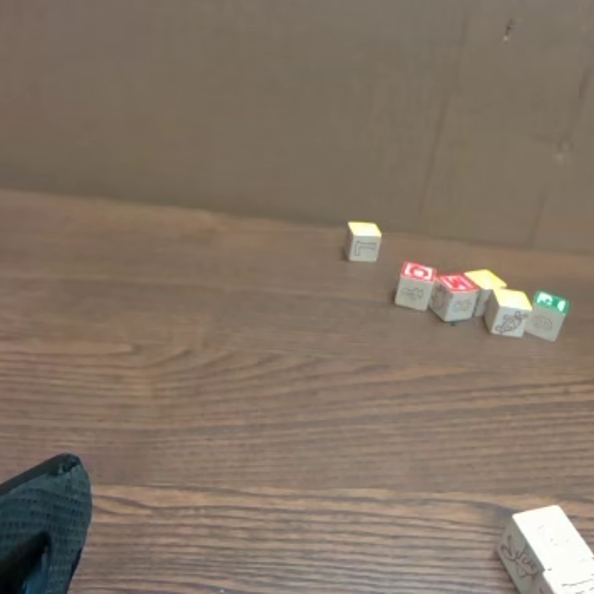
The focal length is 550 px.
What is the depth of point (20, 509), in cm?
7.3
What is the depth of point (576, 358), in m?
0.46
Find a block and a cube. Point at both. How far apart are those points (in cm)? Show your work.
Block: pixel (419, 275), depth: about 47.4 cm
Cube: pixel (507, 312), depth: about 46.1 cm
Difference across the image: about 8.1 cm
Depth difference = 47.4 - 46.1 = 1.3 cm
Total distance = sqrt(difference across the image^2 + depth difference^2) = sqrt(8.1^2 + 1.3^2) = 8.2 cm
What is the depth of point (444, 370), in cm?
41.4
